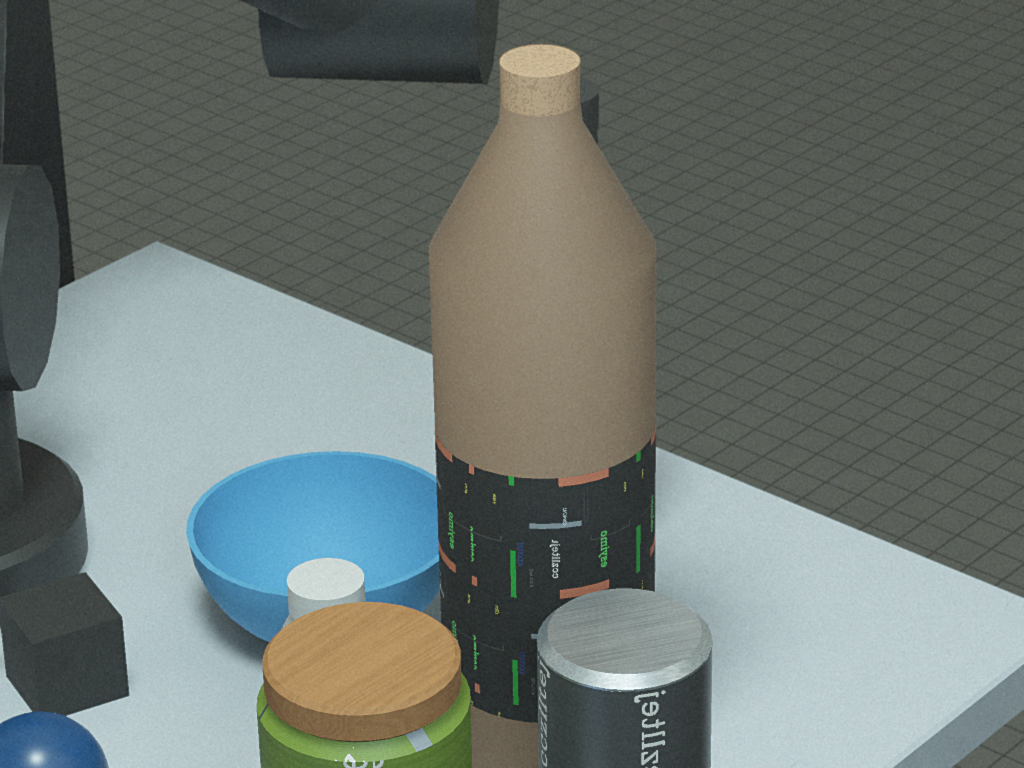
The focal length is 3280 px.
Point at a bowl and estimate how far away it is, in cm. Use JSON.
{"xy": [316, 523], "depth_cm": 149.3}
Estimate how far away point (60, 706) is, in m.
1.397
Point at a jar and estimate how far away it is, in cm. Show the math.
Position in the image: (364, 692)
Edges: (262, 685), (467, 685)
Apparent size = 467 - 262 = 205 px
Actual size ~ 7.6 cm
Depth = focal length * actual size / apparent size = 3280 * 7.6 / 205 = 121.6 cm
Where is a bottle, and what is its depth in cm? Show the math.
Position in the image: (538, 393)
Edges: (543, 45), (543, 622)
Apparent size = 622 - 45 = 577 px
Actual size ~ 23.0 cm
Depth = focal length * actual size / apparent size = 3280 * 23.0 / 577 = 130.7 cm
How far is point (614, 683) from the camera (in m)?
1.206
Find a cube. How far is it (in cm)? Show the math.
Position in the image: (64, 646)
Edges: (46, 584), (83, 710)
Apparent size = sqrt((83 - 46)**2 + (710 - 584)**2) = 131 px
Actual size ~ 5.7 cm
Depth = focal length * actual size / apparent size = 3280 * 5.7 / 131 = 142.7 cm
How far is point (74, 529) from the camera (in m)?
1.480
